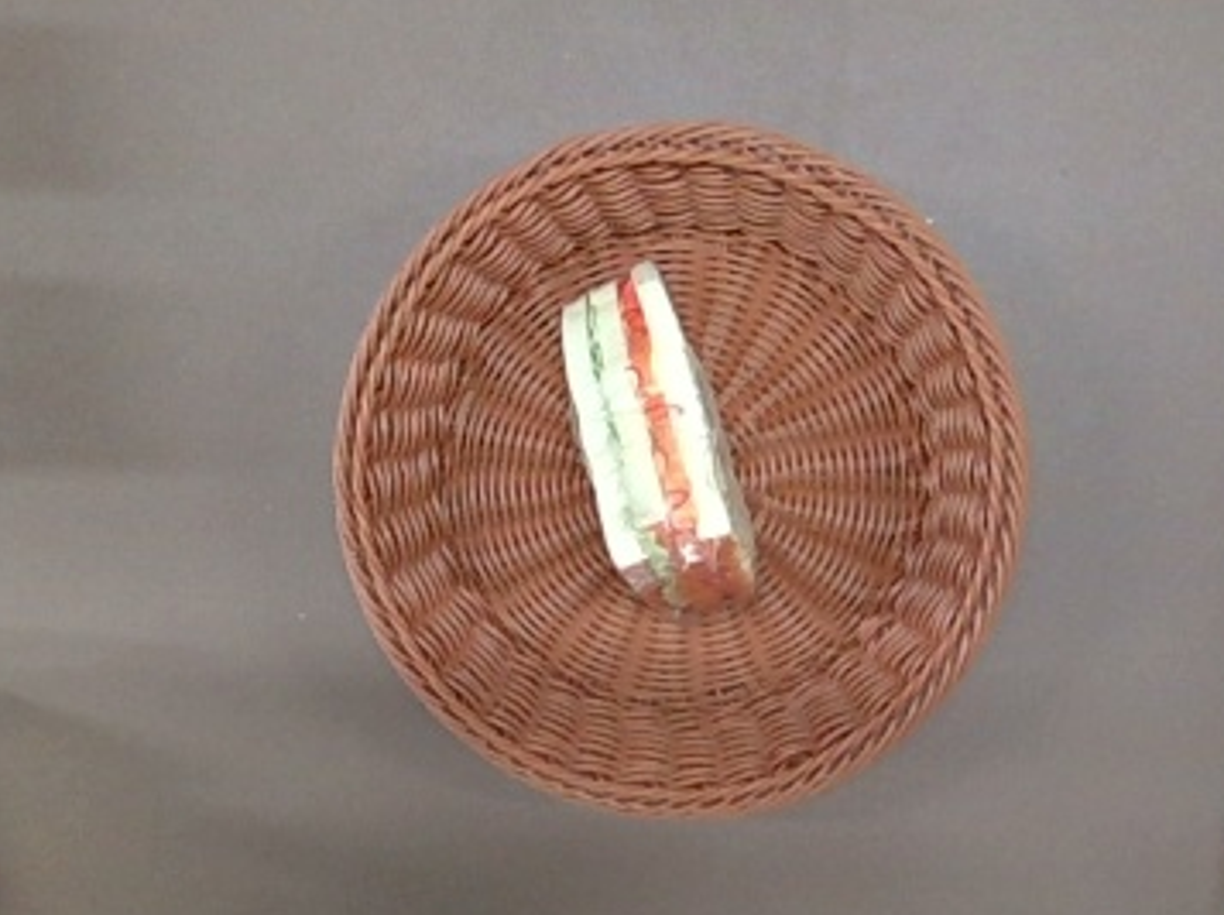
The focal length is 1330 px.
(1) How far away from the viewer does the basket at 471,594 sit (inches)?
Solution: It's about 24.4 in away.
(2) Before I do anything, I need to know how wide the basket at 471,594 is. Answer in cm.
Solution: Maybe 29.4 cm.
